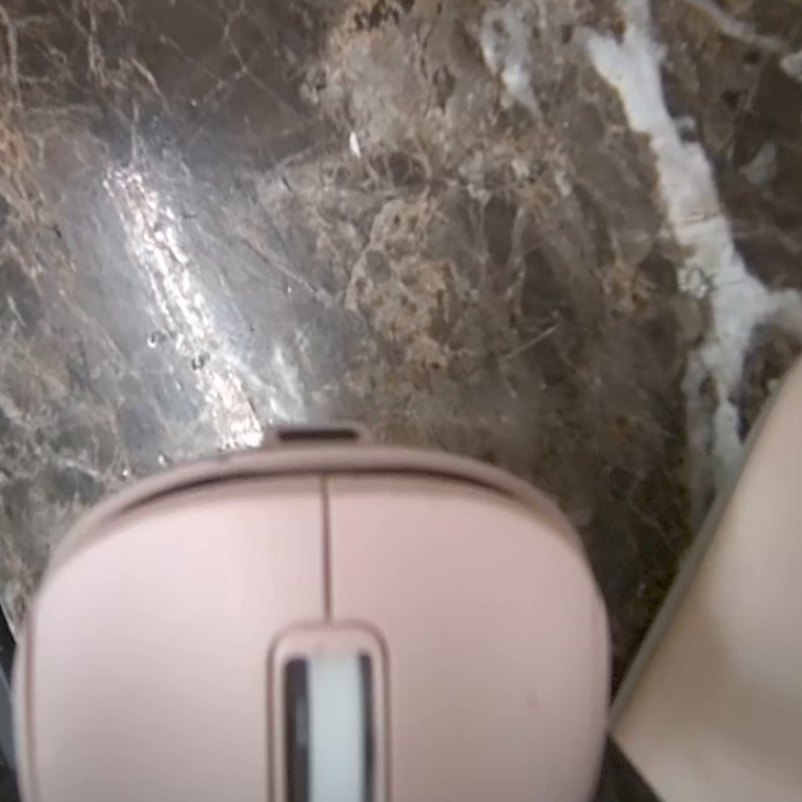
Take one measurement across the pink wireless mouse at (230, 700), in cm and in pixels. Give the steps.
Actual size ≈ 6.0 cm
Edge pixels: (15, 700), (607, 700)
Size in pixels = 607 - 15 = 592 px
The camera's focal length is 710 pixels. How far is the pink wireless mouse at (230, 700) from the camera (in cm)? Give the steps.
Depth = focal length · actual size / size in pixels = 710 · 6.0 / 592 = 7.2 cm
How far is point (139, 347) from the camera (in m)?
0.150
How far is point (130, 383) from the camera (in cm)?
15.1
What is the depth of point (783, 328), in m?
0.125
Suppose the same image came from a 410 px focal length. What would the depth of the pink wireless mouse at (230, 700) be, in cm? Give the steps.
Depth = focal length · actual size / size in pixels = 410 · 6.0 / 592 = 4.2 cm
